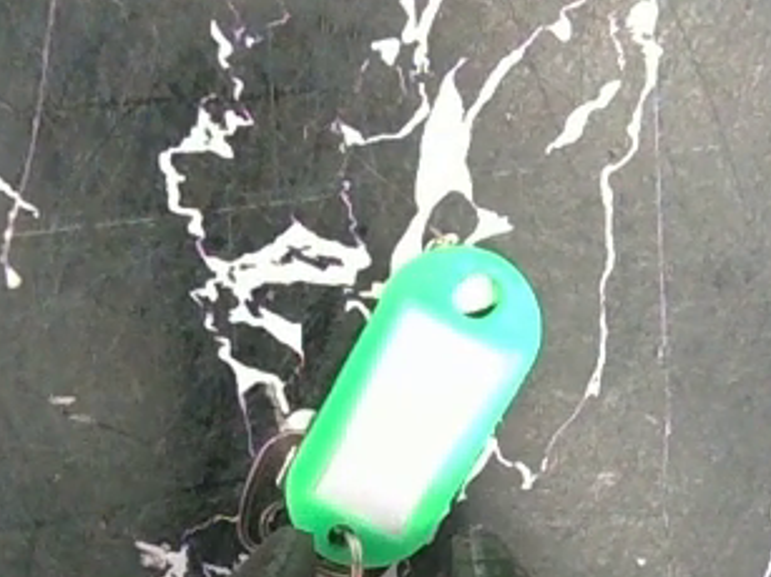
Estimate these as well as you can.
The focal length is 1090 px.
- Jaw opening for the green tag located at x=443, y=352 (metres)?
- 0.022 m
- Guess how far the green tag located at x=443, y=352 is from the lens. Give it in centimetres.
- 14.4 cm
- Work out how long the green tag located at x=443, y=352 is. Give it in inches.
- 1.9 in
